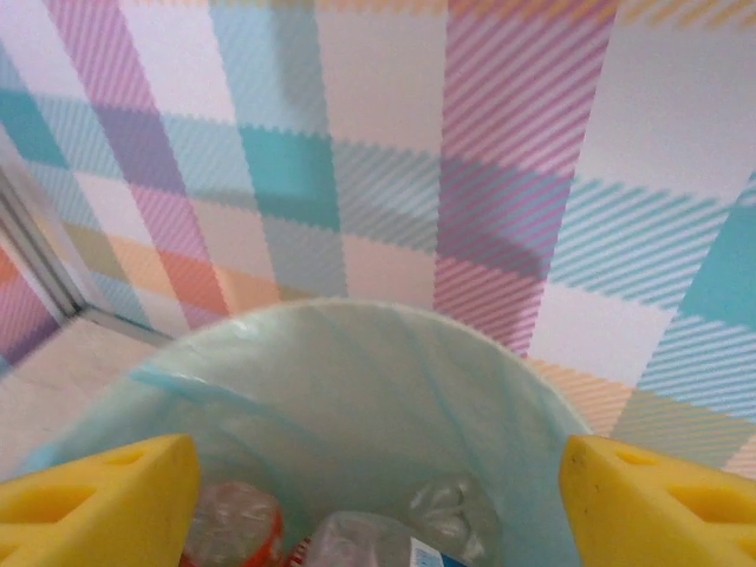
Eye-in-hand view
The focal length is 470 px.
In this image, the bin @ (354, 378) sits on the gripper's left.
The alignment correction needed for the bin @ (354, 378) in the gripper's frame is 1 cm to the left and 10 cm down.
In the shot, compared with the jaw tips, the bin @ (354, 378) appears higher.
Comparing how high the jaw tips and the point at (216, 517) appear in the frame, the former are higher.
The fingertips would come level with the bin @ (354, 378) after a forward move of 16 cm.
